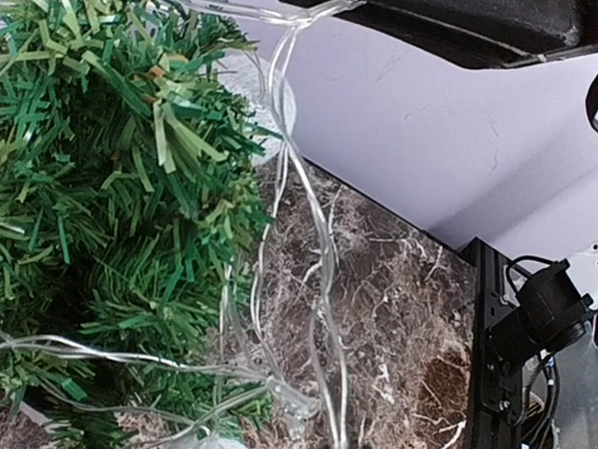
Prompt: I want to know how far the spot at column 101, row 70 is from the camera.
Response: The camera is 85 mm from the spot at column 101, row 70.

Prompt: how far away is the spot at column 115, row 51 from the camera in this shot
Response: It's 87 mm away.

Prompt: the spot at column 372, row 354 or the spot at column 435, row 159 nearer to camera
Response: Should be the spot at column 372, row 354.

